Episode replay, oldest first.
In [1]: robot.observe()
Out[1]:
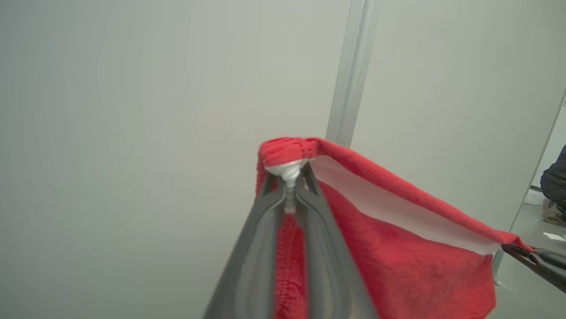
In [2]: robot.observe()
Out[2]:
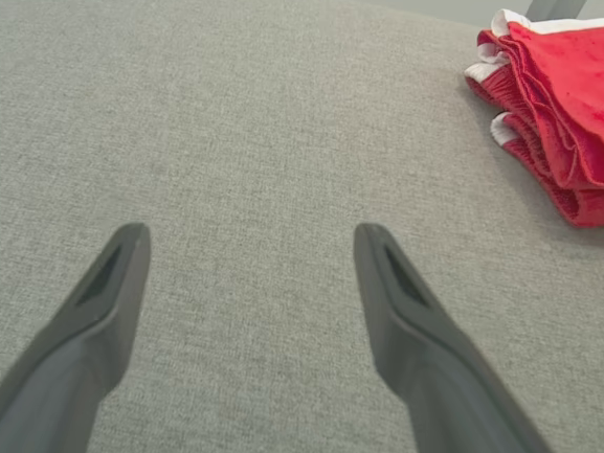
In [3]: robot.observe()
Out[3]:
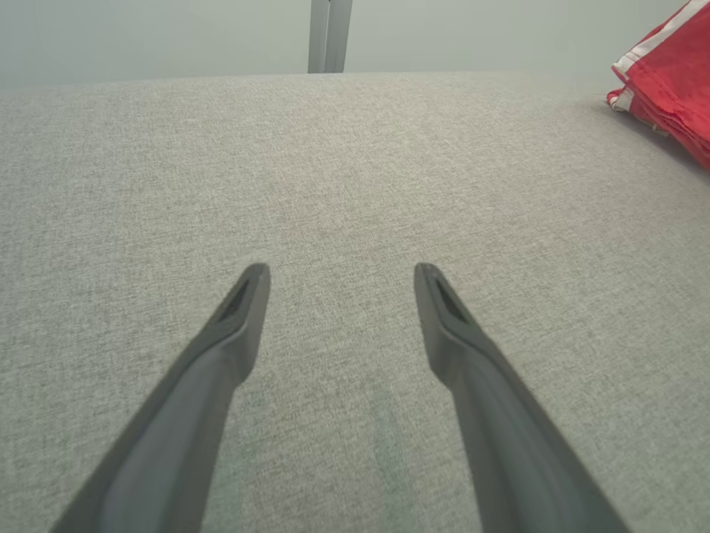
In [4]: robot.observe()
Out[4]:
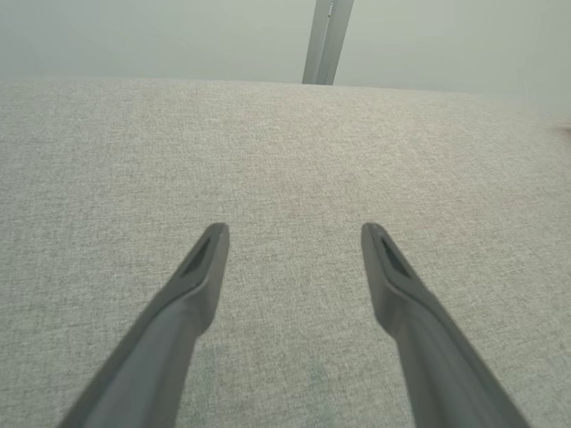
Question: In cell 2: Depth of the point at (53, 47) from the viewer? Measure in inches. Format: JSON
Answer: {"value_in": 12.0}

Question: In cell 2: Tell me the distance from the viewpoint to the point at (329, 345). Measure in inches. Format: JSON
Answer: {"value_in": 8.0}

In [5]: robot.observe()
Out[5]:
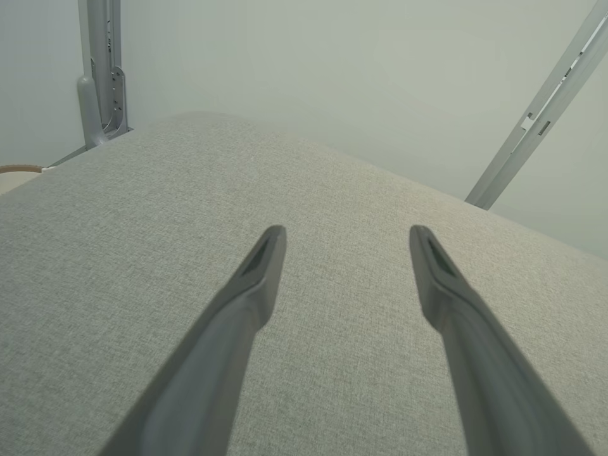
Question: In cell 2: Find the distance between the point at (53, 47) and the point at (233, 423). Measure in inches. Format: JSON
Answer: {"value_in": 10.3}

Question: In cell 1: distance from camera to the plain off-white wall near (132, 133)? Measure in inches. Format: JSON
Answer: {"value_in": 13.5}

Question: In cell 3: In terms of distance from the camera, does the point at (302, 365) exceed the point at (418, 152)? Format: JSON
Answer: {"value": false}

